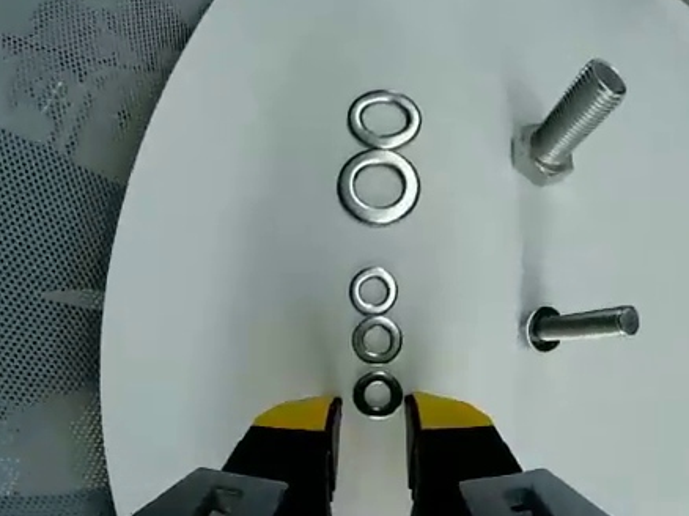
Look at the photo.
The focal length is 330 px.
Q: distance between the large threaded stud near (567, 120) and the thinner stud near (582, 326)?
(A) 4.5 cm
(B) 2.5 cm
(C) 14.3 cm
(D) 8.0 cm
D
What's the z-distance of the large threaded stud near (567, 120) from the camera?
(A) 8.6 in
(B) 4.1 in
B
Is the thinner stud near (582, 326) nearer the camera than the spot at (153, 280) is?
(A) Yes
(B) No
A
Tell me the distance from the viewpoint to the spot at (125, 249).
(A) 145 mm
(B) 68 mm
A
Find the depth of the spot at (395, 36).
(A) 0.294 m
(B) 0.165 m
B
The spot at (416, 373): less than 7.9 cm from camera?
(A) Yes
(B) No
B
